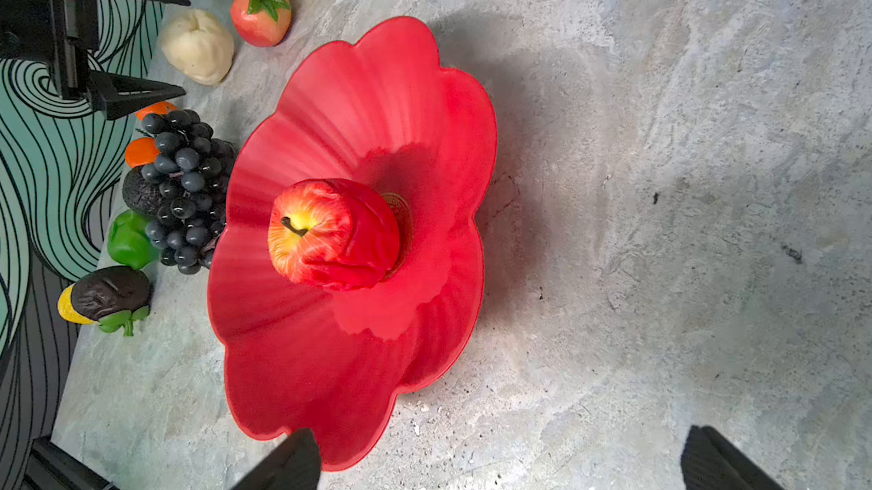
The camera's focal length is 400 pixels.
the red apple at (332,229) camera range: 22.2 cm
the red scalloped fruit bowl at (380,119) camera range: 29.7 cm
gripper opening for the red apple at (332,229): 7.5 cm
